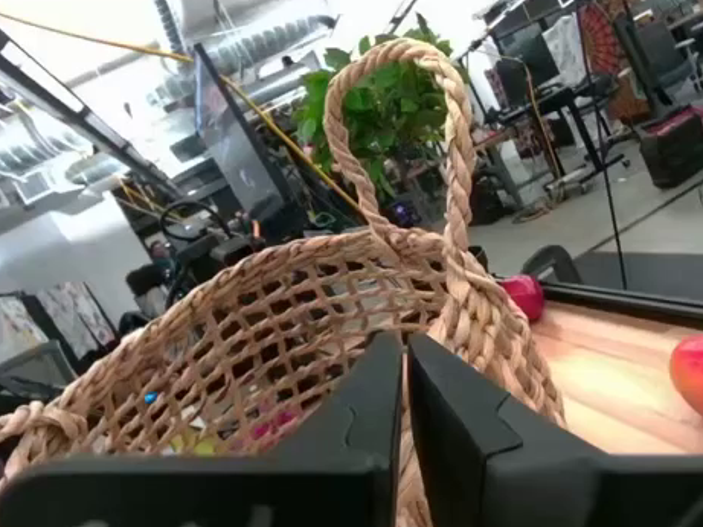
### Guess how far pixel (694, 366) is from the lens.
13.2 in.

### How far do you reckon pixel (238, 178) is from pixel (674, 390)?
44.9 in.

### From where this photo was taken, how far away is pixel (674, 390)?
15.0 in.

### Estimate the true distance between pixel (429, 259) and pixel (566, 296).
15.2 in.

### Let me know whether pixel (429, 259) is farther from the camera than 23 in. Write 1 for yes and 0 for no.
0

